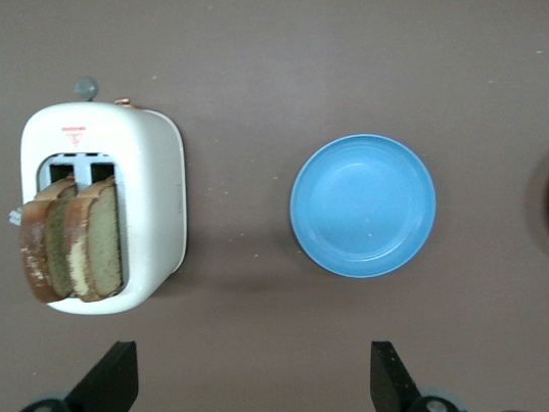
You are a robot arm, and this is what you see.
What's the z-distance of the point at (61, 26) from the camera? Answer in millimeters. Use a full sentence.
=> From the lens, the point at (61, 26) is about 532 mm away.
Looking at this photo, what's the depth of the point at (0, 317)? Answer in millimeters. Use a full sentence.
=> Measured from the camera, the point at (0, 317) is 593 mm away.
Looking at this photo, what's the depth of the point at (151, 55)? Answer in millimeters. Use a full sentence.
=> The distance between the lens and the point at (151, 55) is 536 mm.
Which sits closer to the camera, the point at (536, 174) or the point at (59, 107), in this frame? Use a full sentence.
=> The nearer to the camera, of the point at (536, 174) and the point at (59, 107), is the point at (59, 107).
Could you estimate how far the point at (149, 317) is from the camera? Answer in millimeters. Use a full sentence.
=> In camera coordinates, the point at (149, 317) has a depth of 591 mm.
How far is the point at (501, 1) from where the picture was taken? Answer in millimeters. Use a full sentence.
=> Seen from the camera, the point at (501, 1) lies at a depth of 522 mm.
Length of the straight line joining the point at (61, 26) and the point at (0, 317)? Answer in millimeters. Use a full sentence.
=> The Euclidean distance from the point at (61, 26) to the point at (0, 317) measures 431 mm.
